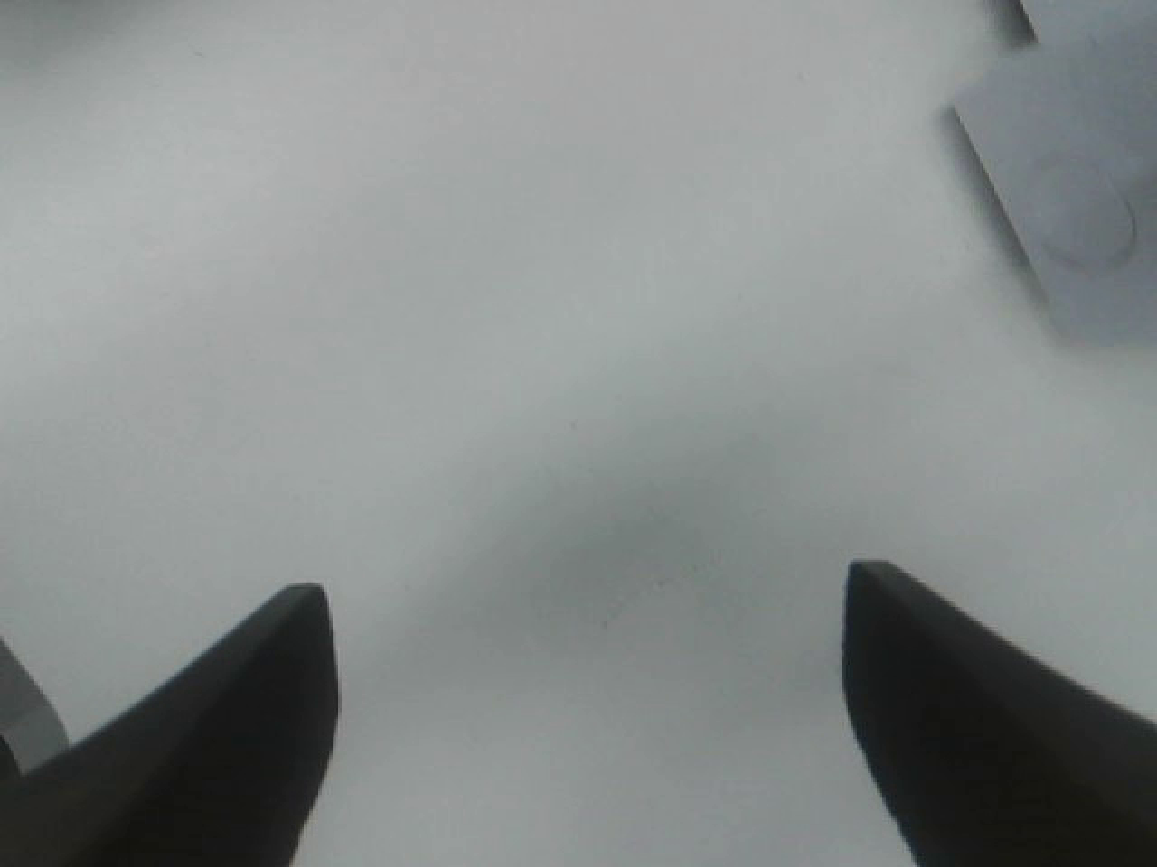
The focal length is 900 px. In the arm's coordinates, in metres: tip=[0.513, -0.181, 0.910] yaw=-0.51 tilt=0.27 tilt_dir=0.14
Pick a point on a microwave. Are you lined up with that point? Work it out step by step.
Microwave: pixel (1067, 199)
Going straight down, the gripper lands at: (468, 424)
Gap right in the image ≈ 0.158 m
Gap up in the image ≈ 0.066 m
Image right, in the arm's axes = (cos(yaw), sin(yaw)) = (cos(-0.51), sin(-0.51)) = (0.873, -0.488)
Image up, in the arm's axes = (-sin(yaw), cos(yaw)) = (0.488, 0.873)
Move = gap right × image right + gap up × image up = 0.158 × (0.873, -0.488) + 0.066 × (0.488, 0.873) = (0.170, -0.019) m
New position = tip + move = (0.513, -0.181) + (0.170, -0.019) = (0.683, -0.200) m
Distance to move = √(0.170² + (-0.019)²) = 0.171 m
Lined up (within 0.02 m)? 0.171 ≥ 0.02, so no
